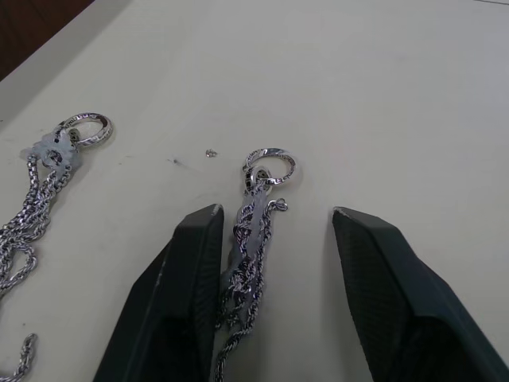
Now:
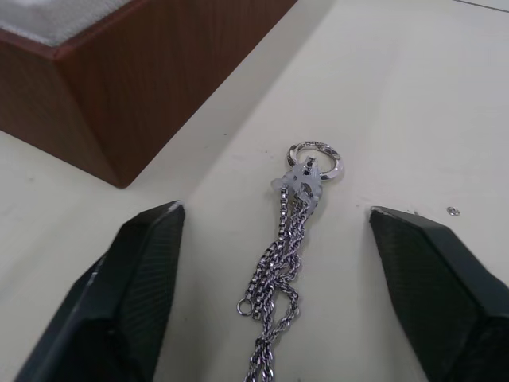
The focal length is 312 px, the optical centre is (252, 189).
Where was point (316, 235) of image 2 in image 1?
[75, 198]
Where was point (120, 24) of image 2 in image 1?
out of view
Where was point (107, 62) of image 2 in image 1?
out of view
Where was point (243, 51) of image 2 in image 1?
[36, 41]
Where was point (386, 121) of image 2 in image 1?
[171, 87]
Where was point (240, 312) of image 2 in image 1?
out of view
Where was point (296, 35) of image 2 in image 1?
[102, 21]
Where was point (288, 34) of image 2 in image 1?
[94, 21]
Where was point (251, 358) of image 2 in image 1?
out of view
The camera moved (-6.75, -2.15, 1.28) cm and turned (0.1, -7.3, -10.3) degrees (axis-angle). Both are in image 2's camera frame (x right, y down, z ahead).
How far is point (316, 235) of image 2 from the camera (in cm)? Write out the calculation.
In image 1: (75, 198)
Lens distortion: small
With the camera's turn undone = (75, 198) rotated by (-0.1, 7.3, 10.3) degrees = (125, 172)
Parallax in x = 125 − 316 = -191 px
Pixels from centre = 125 − 252 = -127 px
Depth = (focal length × move right − pixels from centre × move ahead) / parallax = (312 × (-6.75) − (-127) × 1.28) / (-191) = (-2106 − (-162.56)) / (-191) = -1943.44 / (-191) = 10.2 cm
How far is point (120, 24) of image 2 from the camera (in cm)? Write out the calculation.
In image 1: out of view, so can't triangulate
Depth by eye ≈ 7.8 cm
